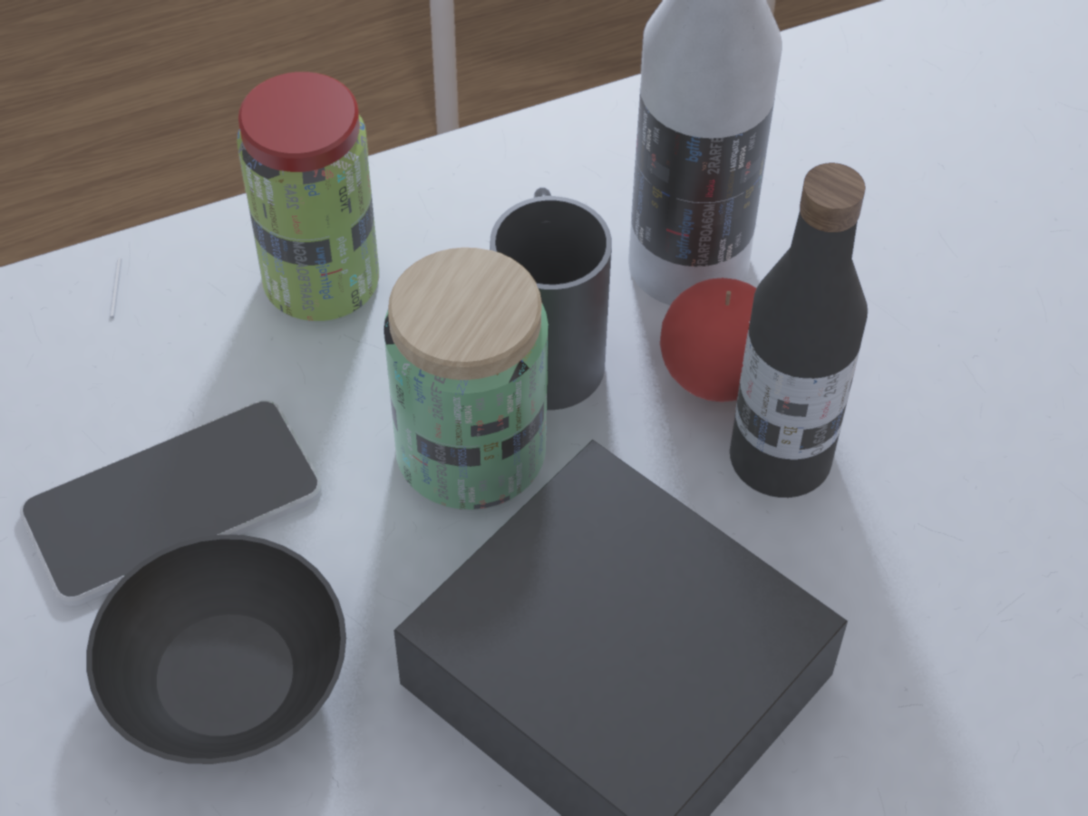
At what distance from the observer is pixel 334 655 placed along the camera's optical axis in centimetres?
97.4

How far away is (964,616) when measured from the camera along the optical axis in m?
1.024

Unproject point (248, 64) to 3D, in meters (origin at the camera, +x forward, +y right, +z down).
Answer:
(2.496, -0.395, -0.459)

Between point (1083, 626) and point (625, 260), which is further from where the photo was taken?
point (625, 260)

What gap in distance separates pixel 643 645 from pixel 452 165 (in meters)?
0.404

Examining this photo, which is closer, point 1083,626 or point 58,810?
point 58,810

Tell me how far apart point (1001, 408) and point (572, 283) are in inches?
11.04

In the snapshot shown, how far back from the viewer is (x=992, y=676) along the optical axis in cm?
100.3

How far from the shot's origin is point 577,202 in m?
1.047

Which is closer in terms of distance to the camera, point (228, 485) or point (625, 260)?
point (228, 485)

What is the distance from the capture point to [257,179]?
3.420 feet

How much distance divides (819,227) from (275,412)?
35.7 centimetres

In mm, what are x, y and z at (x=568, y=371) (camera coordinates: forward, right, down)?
(1074, 14, -21)

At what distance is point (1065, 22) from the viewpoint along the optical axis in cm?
129.9

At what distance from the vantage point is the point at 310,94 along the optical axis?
1.046m

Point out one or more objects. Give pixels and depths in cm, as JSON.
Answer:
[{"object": "phone", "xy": [169, 499], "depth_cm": 105.4}, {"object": "box", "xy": [617, 647], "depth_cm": 94.3}]

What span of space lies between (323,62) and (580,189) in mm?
1373

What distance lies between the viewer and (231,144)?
241.1cm
